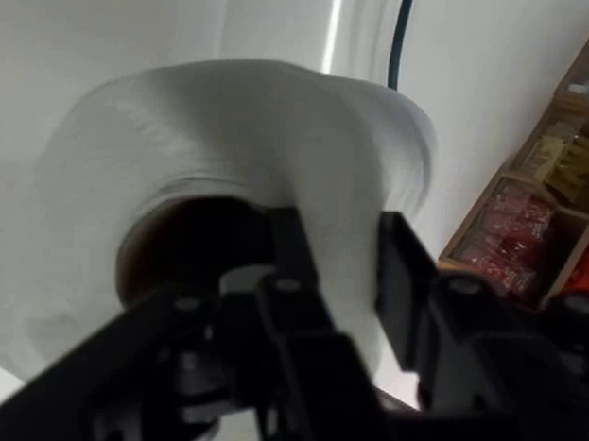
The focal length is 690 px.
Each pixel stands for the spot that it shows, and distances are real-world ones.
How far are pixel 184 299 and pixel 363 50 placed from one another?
49.3cm

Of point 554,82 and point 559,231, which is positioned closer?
point 559,231

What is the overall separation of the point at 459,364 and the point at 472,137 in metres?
0.75

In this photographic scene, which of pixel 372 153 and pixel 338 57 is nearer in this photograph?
pixel 372 153

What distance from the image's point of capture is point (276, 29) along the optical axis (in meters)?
0.48

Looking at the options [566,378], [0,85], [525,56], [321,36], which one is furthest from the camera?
[525,56]

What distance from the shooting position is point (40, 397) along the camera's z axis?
3.70 inches

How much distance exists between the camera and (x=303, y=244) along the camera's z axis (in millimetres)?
148

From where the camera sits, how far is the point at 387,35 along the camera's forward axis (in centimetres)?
60.2

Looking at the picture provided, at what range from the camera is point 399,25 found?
592mm

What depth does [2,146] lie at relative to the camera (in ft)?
1.09

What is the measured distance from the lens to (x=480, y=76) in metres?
0.79

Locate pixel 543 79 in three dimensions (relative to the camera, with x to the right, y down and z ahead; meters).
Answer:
(0.323, -0.187, 0.952)

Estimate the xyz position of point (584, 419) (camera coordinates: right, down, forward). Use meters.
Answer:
(0.035, 0.024, 0.092)

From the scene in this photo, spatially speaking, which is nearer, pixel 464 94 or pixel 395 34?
pixel 395 34

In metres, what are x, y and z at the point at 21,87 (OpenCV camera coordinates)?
(-0.138, -0.067, 0.334)

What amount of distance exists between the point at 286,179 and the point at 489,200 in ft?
2.62

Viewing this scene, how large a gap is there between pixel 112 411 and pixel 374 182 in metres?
0.09

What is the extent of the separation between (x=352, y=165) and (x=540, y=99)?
88.6 centimetres

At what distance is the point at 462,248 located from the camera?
2.882 feet

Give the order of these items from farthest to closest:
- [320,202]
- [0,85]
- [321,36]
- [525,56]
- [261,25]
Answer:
[525,56], [321,36], [261,25], [0,85], [320,202]

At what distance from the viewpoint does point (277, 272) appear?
0.13 m

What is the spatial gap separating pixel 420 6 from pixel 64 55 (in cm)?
37.7
